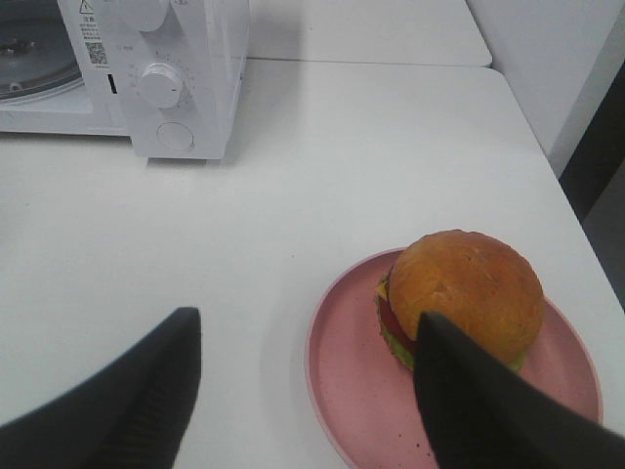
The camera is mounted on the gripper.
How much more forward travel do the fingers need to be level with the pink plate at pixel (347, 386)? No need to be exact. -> about 17 centimeters
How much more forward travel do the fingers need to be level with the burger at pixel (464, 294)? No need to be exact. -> about 15 centimeters
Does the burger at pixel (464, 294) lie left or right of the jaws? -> right
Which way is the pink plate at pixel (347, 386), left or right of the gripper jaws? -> right
